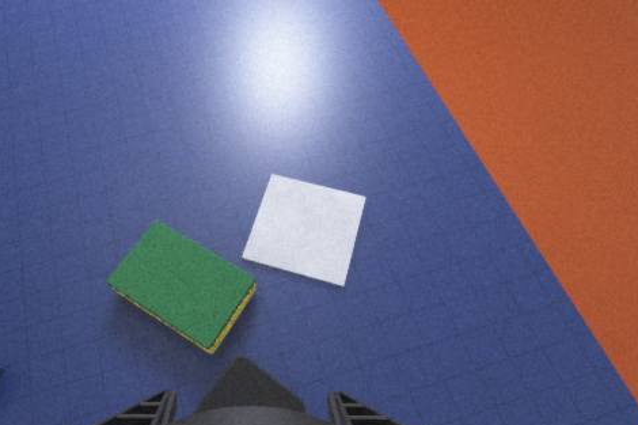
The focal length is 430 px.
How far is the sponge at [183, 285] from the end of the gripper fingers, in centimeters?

18.8

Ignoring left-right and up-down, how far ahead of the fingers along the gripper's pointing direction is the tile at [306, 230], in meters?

0.230

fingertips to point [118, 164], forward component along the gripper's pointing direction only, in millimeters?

294

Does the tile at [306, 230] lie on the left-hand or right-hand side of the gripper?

right

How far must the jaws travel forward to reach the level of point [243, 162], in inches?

11.4

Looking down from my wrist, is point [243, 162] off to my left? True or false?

True.

